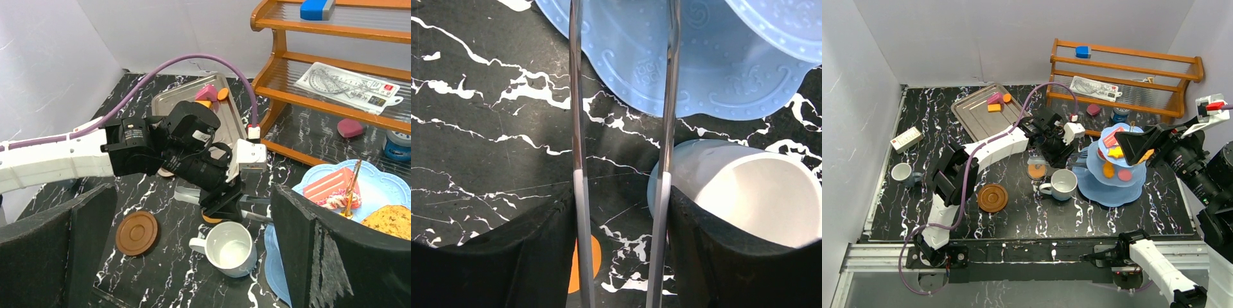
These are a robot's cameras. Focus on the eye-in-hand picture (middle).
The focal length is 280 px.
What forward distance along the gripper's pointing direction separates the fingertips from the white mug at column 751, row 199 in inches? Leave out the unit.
1
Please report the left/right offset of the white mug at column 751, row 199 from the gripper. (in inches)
right 4
